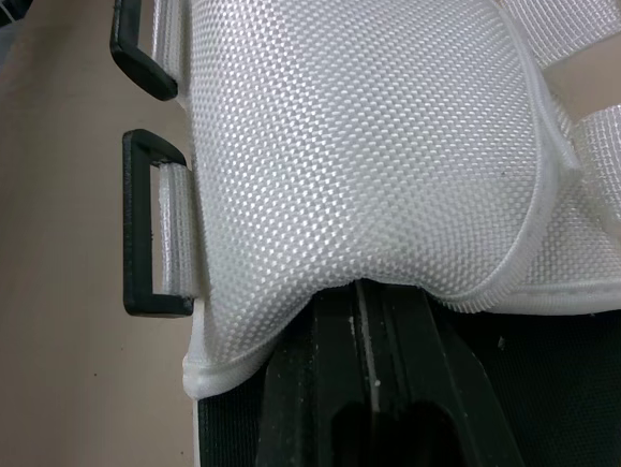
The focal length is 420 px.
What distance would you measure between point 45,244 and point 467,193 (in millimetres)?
135

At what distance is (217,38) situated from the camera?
0.295 feet

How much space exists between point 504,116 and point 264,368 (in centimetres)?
7.3

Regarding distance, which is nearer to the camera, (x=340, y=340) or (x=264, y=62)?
(x=340, y=340)

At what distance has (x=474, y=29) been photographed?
0.10 meters

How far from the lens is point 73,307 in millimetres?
130

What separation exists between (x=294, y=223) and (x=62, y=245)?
107mm

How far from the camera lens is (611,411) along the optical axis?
10.1 cm

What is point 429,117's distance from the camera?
8.1cm

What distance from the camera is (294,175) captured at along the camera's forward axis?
0.243ft

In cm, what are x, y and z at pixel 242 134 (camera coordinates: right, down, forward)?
(-1.3, -1.9, 8.1)

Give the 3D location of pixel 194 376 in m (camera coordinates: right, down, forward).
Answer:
(-0.023, 0.029, 0.085)

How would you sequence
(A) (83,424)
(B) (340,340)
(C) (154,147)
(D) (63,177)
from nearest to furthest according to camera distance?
(B) (340,340), (C) (154,147), (A) (83,424), (D) (63,177)

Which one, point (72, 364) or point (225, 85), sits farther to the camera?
point (72, 364)

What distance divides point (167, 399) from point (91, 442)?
0.071 ft

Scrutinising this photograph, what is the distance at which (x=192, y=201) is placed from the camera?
0.09 metres

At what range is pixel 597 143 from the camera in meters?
0.10

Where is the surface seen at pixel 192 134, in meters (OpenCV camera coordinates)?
(-0.026, -0.022, 0.092)

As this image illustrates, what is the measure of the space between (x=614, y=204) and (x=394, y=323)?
7.1cm

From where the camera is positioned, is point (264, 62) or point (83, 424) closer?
point (264, 62)

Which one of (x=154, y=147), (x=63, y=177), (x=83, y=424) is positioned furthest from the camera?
(x=63, y=177)

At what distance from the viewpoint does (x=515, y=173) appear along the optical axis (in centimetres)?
8.3

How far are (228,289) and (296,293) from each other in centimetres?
1.4
